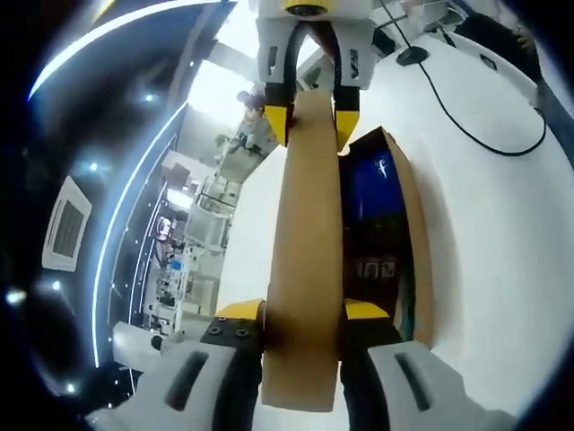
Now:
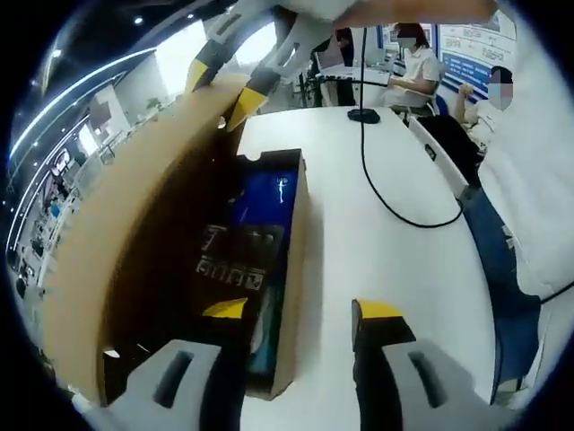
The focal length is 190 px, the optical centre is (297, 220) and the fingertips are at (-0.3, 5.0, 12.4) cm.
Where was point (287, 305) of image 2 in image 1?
[419, 281]
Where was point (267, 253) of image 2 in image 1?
[394, 238]
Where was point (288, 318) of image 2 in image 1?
[422, 292]
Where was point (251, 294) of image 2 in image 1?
[388, 281]
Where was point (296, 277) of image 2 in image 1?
[423, 250]
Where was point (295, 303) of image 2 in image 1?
[427, 276]
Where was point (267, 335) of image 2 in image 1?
[406, 313]
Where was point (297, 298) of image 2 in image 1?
[428, 271]
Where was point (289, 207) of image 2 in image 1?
[396, 185]
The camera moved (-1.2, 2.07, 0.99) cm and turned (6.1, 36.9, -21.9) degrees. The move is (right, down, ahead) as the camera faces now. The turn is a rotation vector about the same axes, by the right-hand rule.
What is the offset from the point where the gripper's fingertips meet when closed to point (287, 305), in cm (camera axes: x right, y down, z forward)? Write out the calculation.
Match in image 1: (419, 281)
Lens distortion: too large to triangulate
Estimated depth ≈ 15.6 cm
Right of the camera ≈ -0.9 cm
Down from the camera ≈ 7.5 cm
Offset = (right, down, depth) − fingertips = (-0.9, 7.5, 15.6) − (-0.3, 5.0, 12.4) = (-0.6, 2.5, 3.2) cm
Is that point where the fingertips would close? no
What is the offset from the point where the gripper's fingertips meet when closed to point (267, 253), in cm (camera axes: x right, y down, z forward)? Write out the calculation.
Match in image 1: (394, 238)
Lens distortion: too large to triangulate
Estimated depth ≈ 19.3 cm
Right of the camera ≈ -3.1 cm
Down from the camera ≈ 3.5 cm
Offset = (right, down, depth) − fingertips = (-3.1, 3.5, 19.3) − (-0.3, 5.0, 12.4) = (-2.8, -1.5, 6.9) cm
Is that point where the fingertips would close? no
